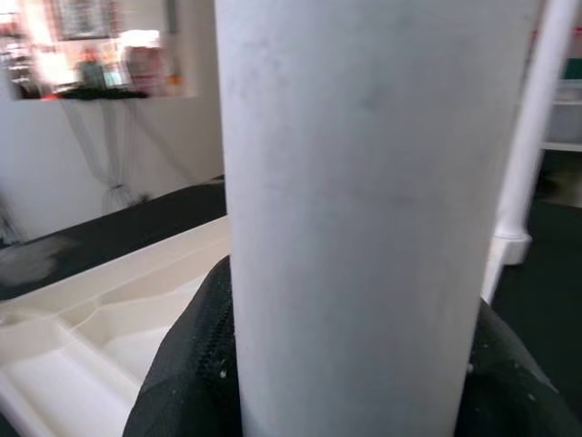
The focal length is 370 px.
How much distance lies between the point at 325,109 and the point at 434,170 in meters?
0.016

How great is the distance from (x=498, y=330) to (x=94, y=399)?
197 mm

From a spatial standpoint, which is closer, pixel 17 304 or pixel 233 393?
pixel 233 393

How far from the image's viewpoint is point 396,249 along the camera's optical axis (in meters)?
0.049

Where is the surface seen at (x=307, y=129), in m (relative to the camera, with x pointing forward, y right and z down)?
(0.046, 0.002, -0.011)

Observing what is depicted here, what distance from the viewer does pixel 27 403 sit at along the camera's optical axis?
183mm

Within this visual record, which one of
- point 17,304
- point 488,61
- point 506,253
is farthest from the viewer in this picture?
point 506,253

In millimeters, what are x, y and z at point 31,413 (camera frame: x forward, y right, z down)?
(178, -126, 96)

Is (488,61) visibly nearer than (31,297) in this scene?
Yes

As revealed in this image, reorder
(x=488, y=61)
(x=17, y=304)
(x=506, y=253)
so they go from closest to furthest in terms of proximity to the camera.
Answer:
(x=488, y=61) → (x=17, y=304) → (x=506, y=253)

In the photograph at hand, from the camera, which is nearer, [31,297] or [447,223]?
[447,223]

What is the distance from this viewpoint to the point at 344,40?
42 mm

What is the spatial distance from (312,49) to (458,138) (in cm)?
2.1

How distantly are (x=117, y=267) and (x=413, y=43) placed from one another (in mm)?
310

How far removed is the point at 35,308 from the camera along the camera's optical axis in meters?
0.241

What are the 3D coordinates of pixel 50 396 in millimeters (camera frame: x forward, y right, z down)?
(187, -122, 93)

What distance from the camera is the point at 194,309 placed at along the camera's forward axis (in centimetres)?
6.8

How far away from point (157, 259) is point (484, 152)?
12.41 inches

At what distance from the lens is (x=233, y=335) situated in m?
0.062

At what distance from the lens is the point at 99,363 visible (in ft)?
0.684

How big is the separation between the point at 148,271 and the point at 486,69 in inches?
12.12

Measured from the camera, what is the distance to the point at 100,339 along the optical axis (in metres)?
0.239

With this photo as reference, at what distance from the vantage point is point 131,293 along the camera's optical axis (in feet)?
0.928
